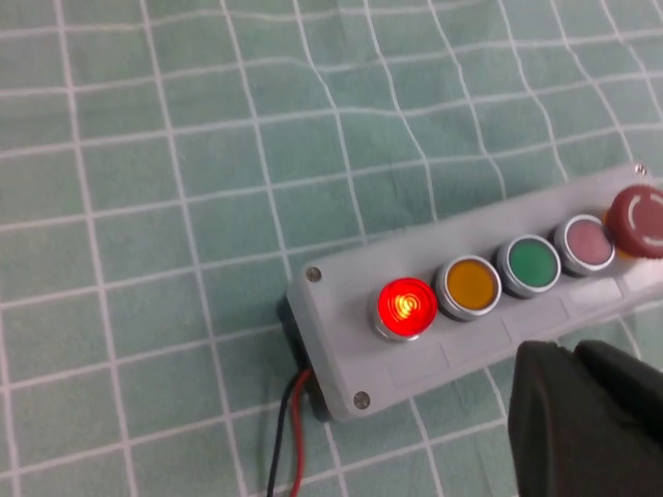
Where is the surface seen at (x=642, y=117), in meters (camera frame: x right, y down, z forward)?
(0.216, -0.095, 0.430)

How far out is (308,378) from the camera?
0.315 meters

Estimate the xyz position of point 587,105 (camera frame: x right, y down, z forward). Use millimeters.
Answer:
(176, -102, 424)

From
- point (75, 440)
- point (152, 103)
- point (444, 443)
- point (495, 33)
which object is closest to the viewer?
point (75, 440)

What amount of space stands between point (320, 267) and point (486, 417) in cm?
13.3

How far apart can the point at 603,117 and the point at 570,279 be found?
175 mm

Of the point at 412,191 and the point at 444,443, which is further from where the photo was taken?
the point at 412,191

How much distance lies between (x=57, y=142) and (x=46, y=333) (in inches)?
4.07

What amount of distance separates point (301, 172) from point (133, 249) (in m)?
0.102

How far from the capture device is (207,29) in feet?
1.241

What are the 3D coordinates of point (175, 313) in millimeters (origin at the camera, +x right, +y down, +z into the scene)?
(-75, 29, 318)

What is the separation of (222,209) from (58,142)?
92 millimetres

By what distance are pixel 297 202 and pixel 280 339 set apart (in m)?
0.079

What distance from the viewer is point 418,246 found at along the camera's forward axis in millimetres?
287

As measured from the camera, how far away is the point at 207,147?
352mm

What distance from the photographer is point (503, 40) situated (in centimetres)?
42.8

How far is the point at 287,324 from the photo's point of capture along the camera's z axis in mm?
329

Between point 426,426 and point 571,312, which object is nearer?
point 571,312

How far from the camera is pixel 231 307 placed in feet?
1.066

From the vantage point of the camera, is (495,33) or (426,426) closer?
(426,426)

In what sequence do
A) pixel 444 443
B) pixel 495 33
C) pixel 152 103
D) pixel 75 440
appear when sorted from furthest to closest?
pixel 495 33
pixel 152 103
pixel 444 443
pixel 75 440

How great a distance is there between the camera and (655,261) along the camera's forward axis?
314mm

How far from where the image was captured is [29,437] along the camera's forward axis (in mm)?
286
